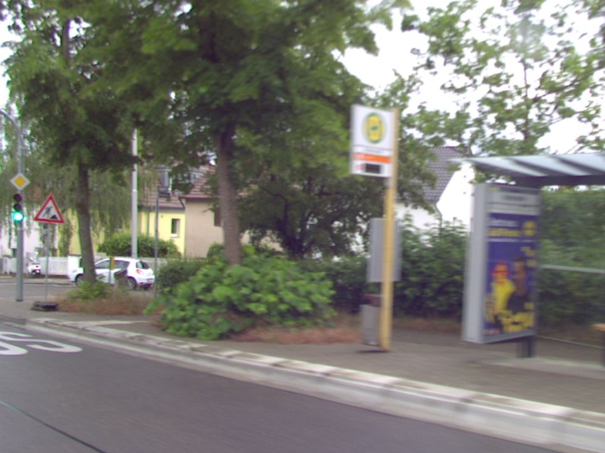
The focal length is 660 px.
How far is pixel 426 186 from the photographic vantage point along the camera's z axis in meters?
20.9

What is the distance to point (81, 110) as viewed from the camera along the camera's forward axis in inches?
672

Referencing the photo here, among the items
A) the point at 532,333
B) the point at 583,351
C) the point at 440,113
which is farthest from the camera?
the point at 440,113

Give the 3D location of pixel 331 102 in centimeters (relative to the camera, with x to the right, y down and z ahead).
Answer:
(67, -266, 1467)

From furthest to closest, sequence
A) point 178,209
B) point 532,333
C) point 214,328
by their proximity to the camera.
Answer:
point 178,209, point 214,328, point 532,333

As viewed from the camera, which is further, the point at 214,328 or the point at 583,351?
the point at 214,328

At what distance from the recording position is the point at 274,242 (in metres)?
20.2

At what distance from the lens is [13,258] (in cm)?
4680

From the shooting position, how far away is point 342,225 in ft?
74.8

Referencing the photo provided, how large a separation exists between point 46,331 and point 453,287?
8.25 metres

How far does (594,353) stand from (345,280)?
6.98m

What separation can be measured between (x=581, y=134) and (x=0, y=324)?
1456 cm

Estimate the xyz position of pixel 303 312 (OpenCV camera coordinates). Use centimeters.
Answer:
(4, 148, 1180)

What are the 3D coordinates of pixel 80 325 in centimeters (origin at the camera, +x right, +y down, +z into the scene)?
(-432, 189, 1352)

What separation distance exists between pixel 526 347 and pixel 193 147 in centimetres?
747

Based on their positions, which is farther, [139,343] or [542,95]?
[542,95]

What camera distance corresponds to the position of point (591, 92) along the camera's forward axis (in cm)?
1910

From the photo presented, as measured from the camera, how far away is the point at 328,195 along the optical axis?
21.8 meters

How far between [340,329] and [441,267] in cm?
315

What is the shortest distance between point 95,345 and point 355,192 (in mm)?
9665

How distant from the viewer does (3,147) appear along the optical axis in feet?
133

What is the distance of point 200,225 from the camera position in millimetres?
40470

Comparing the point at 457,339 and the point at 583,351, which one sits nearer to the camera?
the point at 583,351
